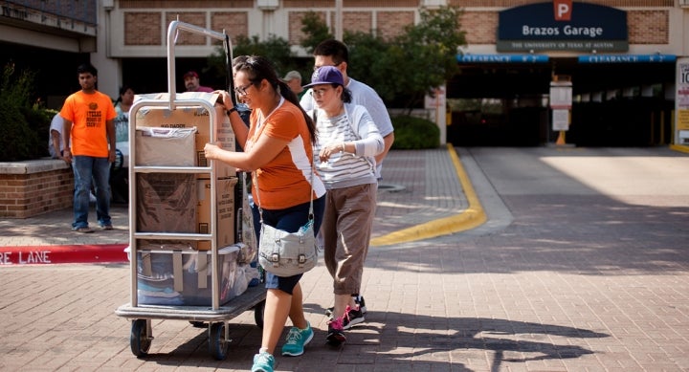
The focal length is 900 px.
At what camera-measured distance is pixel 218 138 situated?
5.51 metres

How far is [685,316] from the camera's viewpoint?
263 inches

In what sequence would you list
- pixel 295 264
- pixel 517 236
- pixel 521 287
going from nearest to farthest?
pixel 295 264 → pixel 521 287 → pixel 517 236

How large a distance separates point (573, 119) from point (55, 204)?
109 ft

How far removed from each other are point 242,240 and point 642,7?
29833 millimetres

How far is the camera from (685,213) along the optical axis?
1350 centimetres

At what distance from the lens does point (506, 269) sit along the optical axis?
893cm

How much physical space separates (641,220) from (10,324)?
9191 millimetres

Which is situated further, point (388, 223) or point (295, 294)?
point (388, 223)

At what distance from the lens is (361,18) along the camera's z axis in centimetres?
3238

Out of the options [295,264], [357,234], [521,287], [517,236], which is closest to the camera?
[295,264]

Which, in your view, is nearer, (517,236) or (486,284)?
(486,284)

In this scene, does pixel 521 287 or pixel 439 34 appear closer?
pixel 521 287

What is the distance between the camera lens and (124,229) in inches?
438

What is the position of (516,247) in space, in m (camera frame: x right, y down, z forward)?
(2.00, 0.71, 10.47)

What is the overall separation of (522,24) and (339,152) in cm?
2828

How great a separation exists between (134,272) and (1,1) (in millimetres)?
20153

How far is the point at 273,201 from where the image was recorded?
5.19 metres

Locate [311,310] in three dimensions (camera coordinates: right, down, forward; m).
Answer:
(-0.26, 0.97, 7.00)

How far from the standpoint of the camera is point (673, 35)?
32500mm

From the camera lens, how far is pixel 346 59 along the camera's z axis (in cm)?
652

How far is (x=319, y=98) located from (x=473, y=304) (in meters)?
2.35

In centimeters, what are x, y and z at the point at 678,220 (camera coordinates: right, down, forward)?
(474, 49, 1274)
